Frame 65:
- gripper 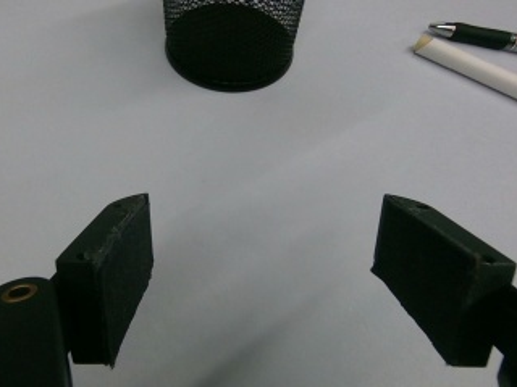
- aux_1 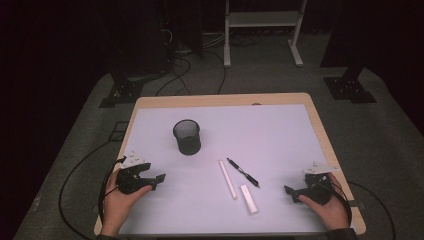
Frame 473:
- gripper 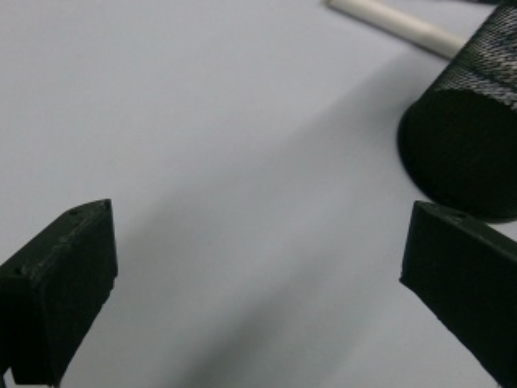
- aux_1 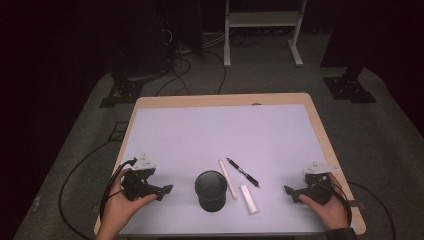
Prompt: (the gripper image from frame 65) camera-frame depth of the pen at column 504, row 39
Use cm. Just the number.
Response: 25.9

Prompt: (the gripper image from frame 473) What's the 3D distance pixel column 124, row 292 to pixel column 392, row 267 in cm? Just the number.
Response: 13.0

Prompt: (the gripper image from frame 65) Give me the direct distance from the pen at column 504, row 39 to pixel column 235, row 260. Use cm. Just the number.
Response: 25.1

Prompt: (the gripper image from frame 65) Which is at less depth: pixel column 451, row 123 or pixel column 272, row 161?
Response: pixel column 272, row 161

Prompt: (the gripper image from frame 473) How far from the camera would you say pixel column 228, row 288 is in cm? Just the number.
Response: 16.6

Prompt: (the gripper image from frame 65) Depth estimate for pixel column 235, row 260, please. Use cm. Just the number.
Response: 16.2

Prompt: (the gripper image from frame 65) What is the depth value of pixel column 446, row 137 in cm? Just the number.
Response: 21.6

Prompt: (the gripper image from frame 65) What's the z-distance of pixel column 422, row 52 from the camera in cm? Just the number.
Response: 24.7

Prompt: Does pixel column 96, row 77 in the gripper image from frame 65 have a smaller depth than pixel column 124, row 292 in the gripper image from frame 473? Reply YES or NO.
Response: NO

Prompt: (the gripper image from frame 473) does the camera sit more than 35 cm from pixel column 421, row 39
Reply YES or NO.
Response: NO

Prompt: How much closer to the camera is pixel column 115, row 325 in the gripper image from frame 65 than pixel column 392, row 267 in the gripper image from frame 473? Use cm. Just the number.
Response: 10.7

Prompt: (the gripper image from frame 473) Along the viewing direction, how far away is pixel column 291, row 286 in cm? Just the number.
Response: 16.9

